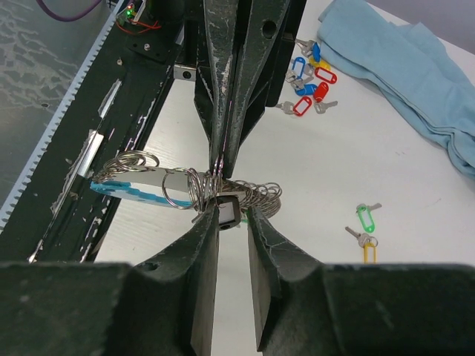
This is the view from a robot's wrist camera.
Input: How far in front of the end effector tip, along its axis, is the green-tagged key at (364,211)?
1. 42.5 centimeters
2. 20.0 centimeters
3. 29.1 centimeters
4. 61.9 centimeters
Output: 2
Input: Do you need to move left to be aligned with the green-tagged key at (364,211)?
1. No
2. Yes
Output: 1
